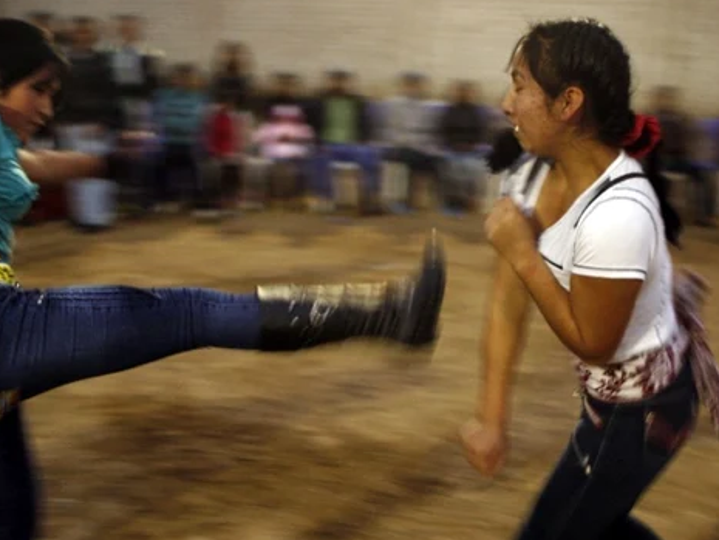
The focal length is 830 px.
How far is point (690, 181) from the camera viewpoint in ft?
28.4

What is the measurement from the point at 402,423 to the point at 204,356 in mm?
1398

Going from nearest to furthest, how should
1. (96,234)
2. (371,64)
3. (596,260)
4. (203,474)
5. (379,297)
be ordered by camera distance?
(596,260) < (379,297) < (203,474) < (96,234) < (371,64)

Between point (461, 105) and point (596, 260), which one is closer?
point (596, 260)

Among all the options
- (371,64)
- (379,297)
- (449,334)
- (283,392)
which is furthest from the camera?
(371,64)

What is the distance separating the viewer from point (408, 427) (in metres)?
3.90

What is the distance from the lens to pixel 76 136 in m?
7.89

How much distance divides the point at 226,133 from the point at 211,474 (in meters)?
5.68

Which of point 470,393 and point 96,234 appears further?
point 96,234

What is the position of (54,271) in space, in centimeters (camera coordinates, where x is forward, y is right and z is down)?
(649, -235, 1)

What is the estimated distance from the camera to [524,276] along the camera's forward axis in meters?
1.63

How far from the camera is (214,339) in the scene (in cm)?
180

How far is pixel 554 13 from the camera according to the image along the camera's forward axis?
425 inches

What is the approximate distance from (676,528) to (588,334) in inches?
73.0

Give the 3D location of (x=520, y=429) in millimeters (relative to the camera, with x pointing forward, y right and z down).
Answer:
(3928, 763, 755)

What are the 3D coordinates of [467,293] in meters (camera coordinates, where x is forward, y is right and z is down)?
(6.24, 0.81, 0.17)

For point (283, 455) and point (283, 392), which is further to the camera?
point (283, 392)

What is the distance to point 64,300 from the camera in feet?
5.76

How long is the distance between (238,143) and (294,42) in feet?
12.6

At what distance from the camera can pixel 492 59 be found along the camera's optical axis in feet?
36.8

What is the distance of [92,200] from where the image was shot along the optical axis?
7.79 metres

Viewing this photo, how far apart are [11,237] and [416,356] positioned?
304 cm

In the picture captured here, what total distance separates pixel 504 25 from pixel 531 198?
989 cm
